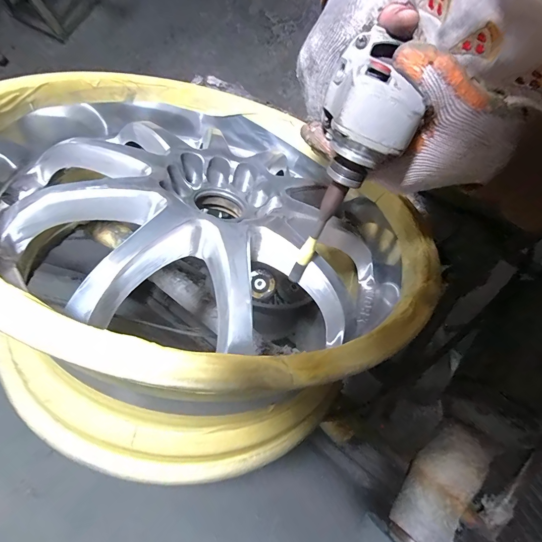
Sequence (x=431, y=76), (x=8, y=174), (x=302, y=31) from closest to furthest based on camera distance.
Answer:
1. (x=431, y=76)
2. (x=8, y=174)
3. (x=302, y=31)

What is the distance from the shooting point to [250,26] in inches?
55.91

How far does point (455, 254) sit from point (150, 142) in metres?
0.484

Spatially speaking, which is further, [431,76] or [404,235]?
[404,235]

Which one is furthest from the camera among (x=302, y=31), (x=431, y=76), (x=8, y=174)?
(x=302, y=31)

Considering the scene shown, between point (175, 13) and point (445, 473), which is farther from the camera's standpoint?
point (175, 13)

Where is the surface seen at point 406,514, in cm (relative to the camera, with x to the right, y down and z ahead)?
(15.3, 27.6, 35.1)

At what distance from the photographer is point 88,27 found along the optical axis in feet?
4.704

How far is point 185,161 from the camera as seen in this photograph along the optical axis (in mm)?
379

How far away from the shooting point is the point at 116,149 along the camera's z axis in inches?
13.38

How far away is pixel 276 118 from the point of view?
51.2 cm

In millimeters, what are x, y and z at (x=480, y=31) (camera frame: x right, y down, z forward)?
(157, -179, 232)

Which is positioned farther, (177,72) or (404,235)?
(177,72)

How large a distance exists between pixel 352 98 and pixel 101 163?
278 millimetres

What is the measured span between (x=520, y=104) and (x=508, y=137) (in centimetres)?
6.5

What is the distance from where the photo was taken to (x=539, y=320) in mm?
380

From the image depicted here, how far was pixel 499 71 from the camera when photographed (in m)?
0.246

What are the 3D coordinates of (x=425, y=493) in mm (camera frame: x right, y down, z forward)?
(178, 255, 355)

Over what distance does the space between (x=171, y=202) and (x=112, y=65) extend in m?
1.521

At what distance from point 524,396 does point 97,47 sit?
1900 millimetres

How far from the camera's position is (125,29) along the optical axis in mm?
1437

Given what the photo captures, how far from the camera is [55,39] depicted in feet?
4.718

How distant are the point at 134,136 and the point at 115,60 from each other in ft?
4.374
